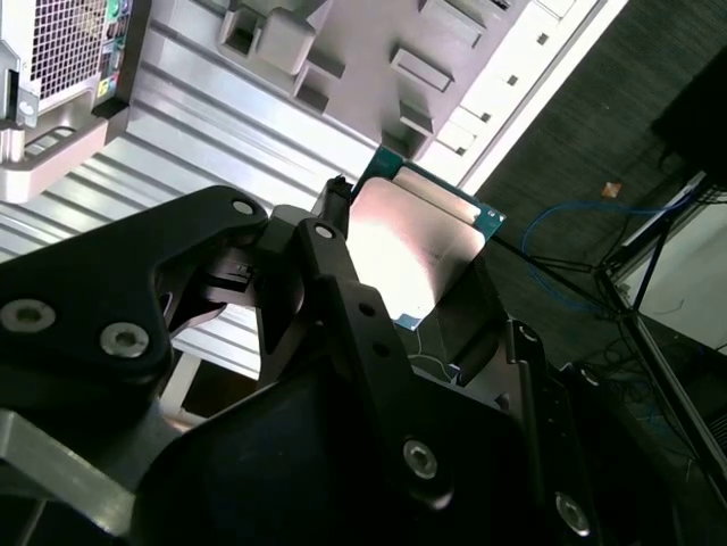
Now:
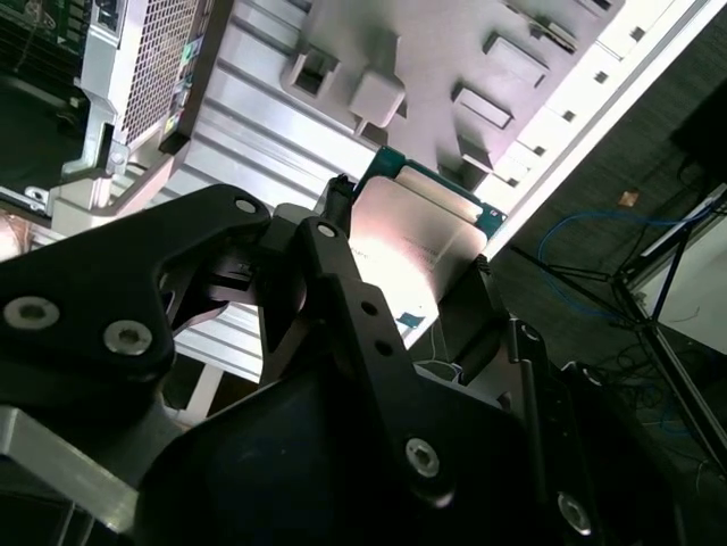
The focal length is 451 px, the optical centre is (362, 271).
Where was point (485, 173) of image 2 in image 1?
[427, 138]
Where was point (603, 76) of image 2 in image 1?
[544, 38]
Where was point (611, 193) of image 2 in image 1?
[594, 184]
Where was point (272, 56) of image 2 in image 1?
[206, 17]
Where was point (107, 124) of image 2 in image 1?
[11, 71]
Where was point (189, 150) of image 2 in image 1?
[129, 118]
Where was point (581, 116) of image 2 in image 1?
[523, 80]
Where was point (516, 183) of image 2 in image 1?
[463, 152]
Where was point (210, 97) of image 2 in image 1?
[146, 61]
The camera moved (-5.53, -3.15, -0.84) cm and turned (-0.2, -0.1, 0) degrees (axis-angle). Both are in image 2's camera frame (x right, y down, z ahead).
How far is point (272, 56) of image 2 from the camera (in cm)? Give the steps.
Match in image 1: (206, 17)
Lens distortion: small
With the camera's turn undone = (206, 17) rotated by (0.2, 0.1, 0) degrees = (207, 15)
Parallax in x = 207 - 272 = -65 px
Pixels from centre = 207 - 362 = -155 px
Depth = (focal length × move right - pixels from centre × move ahead) / parallax = (451 × (-5.53) - (-155) × (-0.84)) / (-65) = (-2494.03 - 130.2) / (-65) = -2624.23 / (-65) = 40.4 cm
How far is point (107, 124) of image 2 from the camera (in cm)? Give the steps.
Match in image 1: (11, 71)
Lens distortion: small
With the camera's turn undone = (11, 71) rotated by (0.2, 0.1, 0) degrees = (12, 69)
Parallax in x = 12 - 107 = -95 px
Pixels from centre = 12 - 362 = -350 px
Depth = (focal length × move right - pixels from centre × move ahead) / parallax = (451 × (-5.53) - (-350) × (-0.84)) / (-95) = (-2494.03 - 294) / (-95) = -2788.03 / (-95) = 29.3 cm
